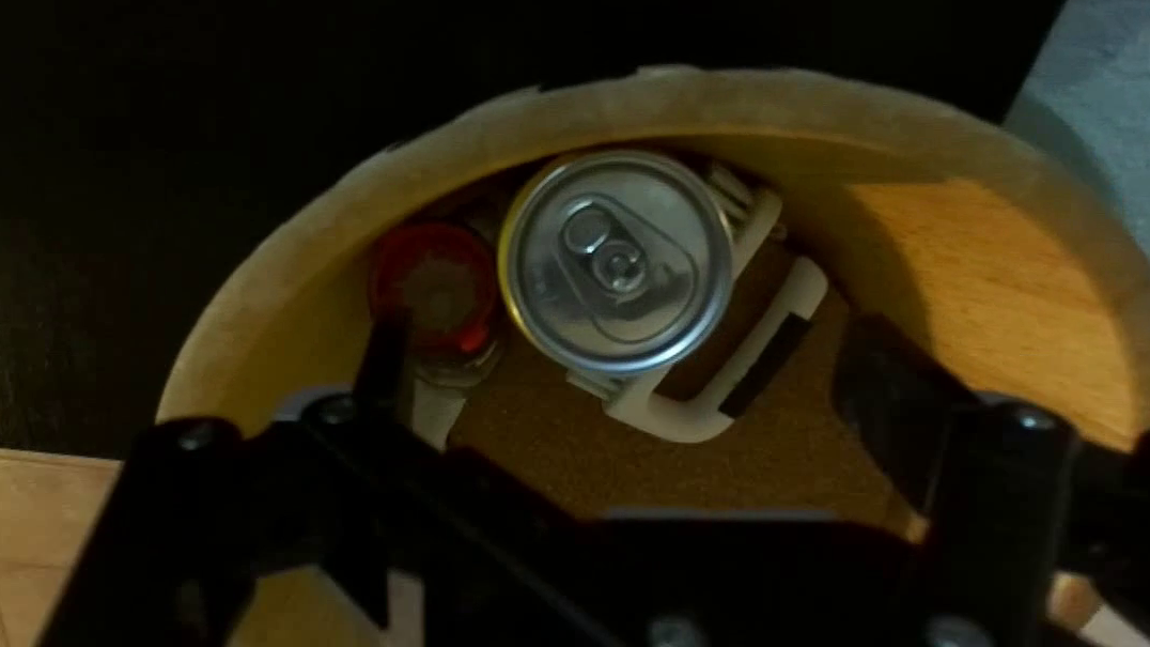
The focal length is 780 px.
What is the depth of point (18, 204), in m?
0.355
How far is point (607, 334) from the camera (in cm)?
18.9
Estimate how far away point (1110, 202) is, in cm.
28.4
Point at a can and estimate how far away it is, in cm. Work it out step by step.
Position in the image: (612, 249)
Endpoints: (497, 263), (733, 263)
Apparent size = 733 - 497 = 236 px
Real size ≈ 5.6 cm
Depth = focal length * real size / apparent size = 780 * 5.6 / 236 = 18.5 cm
